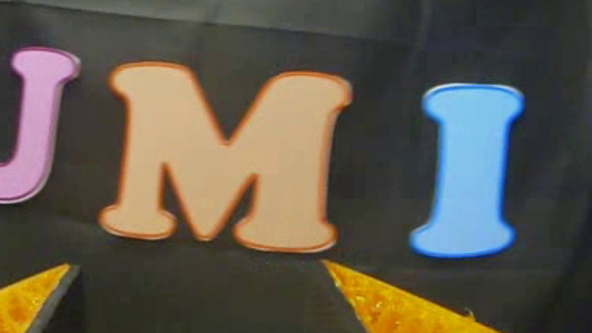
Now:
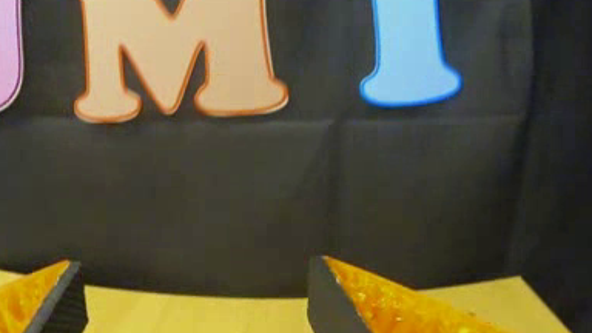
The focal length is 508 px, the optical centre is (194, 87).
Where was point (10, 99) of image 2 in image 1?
[30, 192]
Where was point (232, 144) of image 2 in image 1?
[266, 277]
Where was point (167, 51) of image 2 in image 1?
[214, 177]
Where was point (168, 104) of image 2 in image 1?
[205, 230]
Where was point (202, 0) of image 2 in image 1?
[262, 130]
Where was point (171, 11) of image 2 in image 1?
[226, 136]
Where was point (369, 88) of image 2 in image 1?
[420, 238]
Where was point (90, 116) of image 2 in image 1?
[116, 228]
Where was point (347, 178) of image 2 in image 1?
hidden
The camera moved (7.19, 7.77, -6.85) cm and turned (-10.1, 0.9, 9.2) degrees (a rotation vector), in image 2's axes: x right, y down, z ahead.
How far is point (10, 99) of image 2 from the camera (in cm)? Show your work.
In image 1: (30, 192)
Lens distortion: too large to triangulate
Depth ≈ 86.6 cm
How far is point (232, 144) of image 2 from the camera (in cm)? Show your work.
In image 1: (266, 277)
Lens distortion: too large to triangulate
Depth ≈ 79.0 cm
